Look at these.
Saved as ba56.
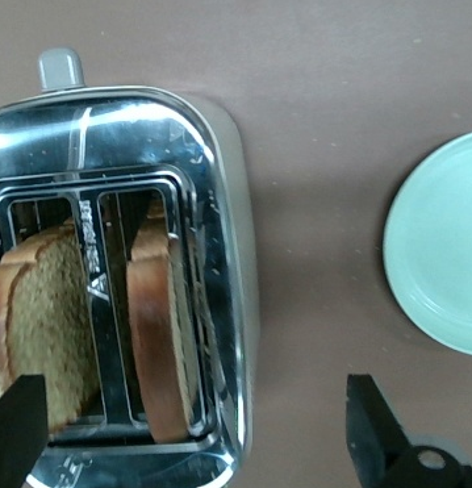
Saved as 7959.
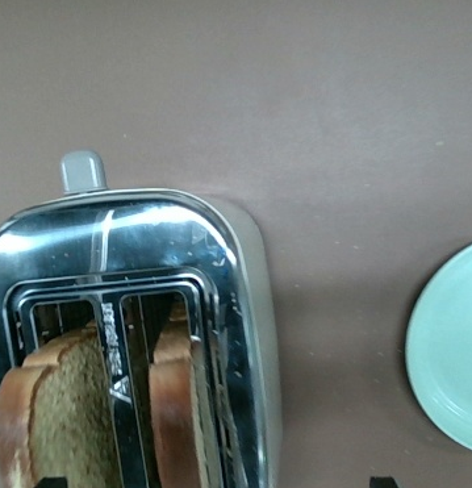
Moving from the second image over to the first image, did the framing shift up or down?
down
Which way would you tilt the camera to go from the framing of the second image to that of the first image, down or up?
down
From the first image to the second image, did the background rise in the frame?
no
